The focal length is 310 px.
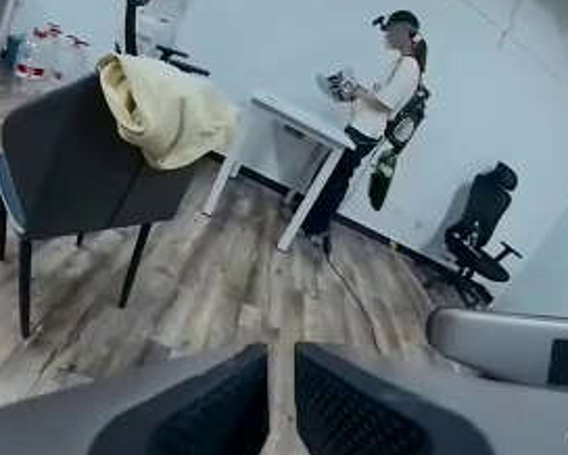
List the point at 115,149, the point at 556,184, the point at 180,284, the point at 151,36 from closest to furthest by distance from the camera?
the point at 115,149 < the point at 180,284 < the point at 151,36 < the point at 556,184

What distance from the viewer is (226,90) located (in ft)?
7.337

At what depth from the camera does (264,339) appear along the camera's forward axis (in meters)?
1.207

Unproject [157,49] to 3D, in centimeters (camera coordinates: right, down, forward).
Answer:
(-86.4, -120.4, 185.0)

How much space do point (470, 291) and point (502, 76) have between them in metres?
1.847

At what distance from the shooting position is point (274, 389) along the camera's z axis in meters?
1.029

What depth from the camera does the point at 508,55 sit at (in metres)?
1.999

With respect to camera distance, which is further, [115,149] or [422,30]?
[422,30]

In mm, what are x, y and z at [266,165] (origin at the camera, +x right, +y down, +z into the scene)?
(-144, -500, 2519)

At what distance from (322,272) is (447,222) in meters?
1.477

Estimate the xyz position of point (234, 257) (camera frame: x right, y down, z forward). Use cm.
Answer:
(-24.4, 15.3, 156.5)

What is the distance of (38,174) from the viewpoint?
0.441 metres

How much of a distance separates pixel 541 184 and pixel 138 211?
10.499ft

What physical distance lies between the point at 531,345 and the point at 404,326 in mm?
1837

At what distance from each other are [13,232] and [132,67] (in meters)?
1.012

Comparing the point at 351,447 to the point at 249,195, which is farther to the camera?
the point at 249,195

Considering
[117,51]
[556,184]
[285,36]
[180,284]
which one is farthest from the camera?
[556,184]

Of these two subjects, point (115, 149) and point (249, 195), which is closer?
point (115, 149)

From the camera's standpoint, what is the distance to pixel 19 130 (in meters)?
0.399

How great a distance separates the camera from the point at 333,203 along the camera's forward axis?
1.976 metres

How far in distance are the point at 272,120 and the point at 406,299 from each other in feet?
5.402

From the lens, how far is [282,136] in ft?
7.923

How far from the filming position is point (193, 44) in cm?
208.5
